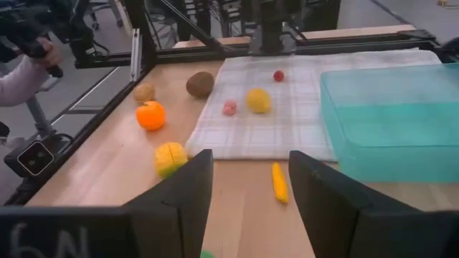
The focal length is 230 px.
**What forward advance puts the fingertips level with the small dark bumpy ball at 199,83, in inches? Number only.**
15.9

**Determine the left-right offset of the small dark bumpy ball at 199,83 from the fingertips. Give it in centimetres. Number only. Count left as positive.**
7.3

